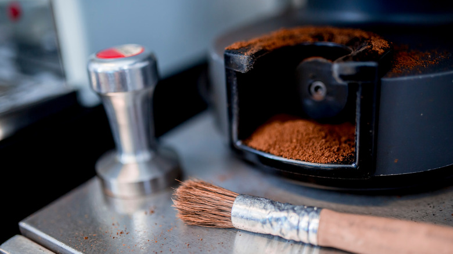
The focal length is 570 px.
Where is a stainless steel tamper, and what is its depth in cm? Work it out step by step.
Position in the image: (130, 123)
Endpoints: (119, 46), (141, 195)
Apparent span = √((141 − 119)² + (195 − 46)²) = 151 px
Actual span ≈ 10.3 cm
Depth = focal length × actual span / apparent span = 570 × 10.3 / 151 = 38.9 cm
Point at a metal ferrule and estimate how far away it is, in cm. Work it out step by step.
Position in the image: (276, 218)
Endpoints: (231, 210), (317, 227)
Apparent span = √((317 − 231)² + (227 − 210)²) = 88 px
Actual span ≈ 5.1 cm
Depth = focal length × actual span / apparent span = 570 × 5.1 / 88 = 33.0 cm
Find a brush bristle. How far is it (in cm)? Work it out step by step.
Position in the image: (204, 204)
Endpoints: (175, 195), (230, 211)
Apparent span = √((230 − 175)² + (211 − 195)²) = 57 px
Actual span ≈ 3.6 cm
Depth = focal length × actual span / apparent span = 570 × 3.6 / 57 = 36.0 cm
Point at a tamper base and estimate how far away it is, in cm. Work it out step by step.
Position in the image: (137, 174)
Endpoints: (99, 178), (180, 169)
Apparent span = √((180 − 99)² + (178 − 169)²) = 81 px
Actual span ≈ 5.7 cm
Depth = focal length × actual span / apparent span = 570 × 5.7 / 81 = 40.1 cm
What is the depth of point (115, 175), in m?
0.40
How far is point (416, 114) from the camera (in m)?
0.33
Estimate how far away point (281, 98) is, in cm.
39.8
